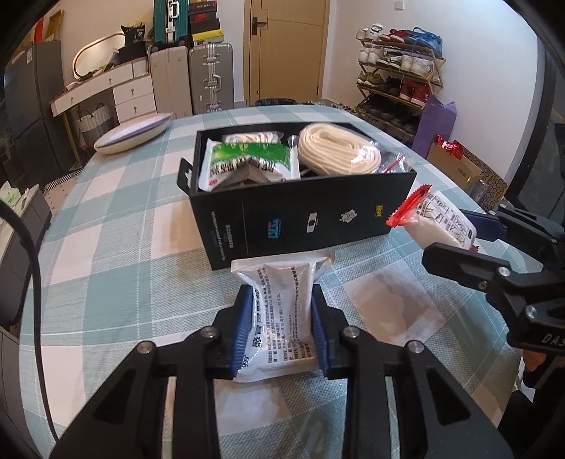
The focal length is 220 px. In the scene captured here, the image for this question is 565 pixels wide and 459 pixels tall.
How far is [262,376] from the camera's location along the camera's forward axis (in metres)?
0.100

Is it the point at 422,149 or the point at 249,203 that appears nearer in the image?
the point at 249,203

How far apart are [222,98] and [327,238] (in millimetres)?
1781

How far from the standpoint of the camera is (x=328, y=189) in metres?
0.140

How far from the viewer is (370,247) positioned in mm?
193

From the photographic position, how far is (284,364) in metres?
0.101

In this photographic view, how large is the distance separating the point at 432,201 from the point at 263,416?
6.58 inches

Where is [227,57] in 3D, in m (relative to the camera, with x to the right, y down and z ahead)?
(-0.416, -1.371, 1.218)

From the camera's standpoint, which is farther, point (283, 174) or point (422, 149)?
point (422, 149)

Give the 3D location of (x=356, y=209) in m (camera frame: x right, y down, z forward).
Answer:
(0.059, -0.020, 0.163)

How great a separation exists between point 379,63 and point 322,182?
5.336 feet

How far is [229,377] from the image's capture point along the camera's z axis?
0.066 m

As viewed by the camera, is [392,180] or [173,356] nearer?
[173,356]

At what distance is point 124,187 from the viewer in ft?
0.809

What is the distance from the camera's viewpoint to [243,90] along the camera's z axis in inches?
74.98

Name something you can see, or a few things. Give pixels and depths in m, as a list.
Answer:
- shoe rack (399,78): 1.117 m
- black box (318,215): 0.156 m
- silver-white printed pouch (283,304): 0.114 m
- green-and-white packet (247,162): 0.143 m

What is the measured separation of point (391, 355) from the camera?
67 millimetres

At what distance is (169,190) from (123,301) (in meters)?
0.152
